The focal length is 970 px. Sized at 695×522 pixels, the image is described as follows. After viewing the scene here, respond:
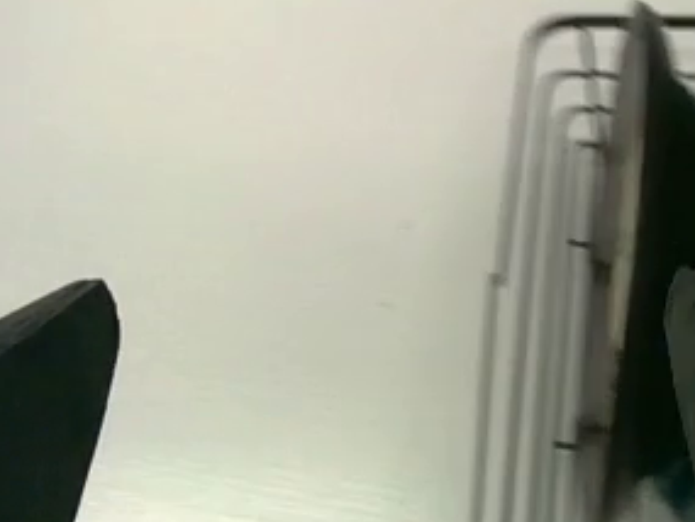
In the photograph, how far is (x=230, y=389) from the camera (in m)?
0.542

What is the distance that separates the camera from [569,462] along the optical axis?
19.12 inches

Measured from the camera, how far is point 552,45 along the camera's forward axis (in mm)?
584

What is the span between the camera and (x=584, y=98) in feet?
1.849

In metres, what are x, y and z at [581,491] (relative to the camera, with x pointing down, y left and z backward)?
(0.113, -0.116, -0.479)

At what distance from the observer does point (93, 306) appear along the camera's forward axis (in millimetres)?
144

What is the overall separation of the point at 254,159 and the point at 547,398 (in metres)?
0.230

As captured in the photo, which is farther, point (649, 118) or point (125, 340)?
point (125, 340)

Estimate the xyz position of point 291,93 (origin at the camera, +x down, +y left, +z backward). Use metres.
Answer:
(-0.107, 0.035, -0.611)

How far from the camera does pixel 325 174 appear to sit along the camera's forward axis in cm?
58.2

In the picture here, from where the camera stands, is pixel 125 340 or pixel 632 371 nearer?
pixel 632 371

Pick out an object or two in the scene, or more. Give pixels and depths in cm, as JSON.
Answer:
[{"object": "rack", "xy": [523, 384], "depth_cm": 50.6}]

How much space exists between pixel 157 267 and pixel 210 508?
146mm

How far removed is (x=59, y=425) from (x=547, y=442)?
39.2 cm

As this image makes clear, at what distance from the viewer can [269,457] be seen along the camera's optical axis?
0.522 m

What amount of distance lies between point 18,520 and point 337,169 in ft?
1.545

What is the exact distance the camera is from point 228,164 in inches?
23.64

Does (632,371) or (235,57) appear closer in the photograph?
(632,371)
